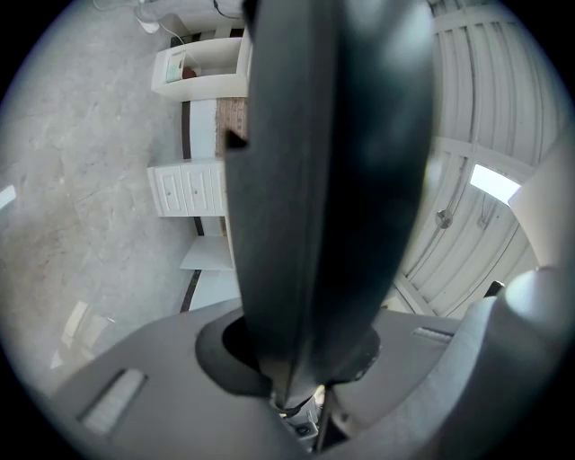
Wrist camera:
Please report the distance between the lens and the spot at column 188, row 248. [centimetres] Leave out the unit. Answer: 140.2
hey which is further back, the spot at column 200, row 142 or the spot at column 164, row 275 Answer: spot at column 200, row 142
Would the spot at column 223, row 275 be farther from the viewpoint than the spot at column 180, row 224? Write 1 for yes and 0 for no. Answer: 1
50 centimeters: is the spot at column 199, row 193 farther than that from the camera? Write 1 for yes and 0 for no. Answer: 1
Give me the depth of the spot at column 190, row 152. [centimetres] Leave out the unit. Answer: 114.9
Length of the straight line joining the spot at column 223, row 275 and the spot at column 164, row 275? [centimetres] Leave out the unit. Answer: 70.8
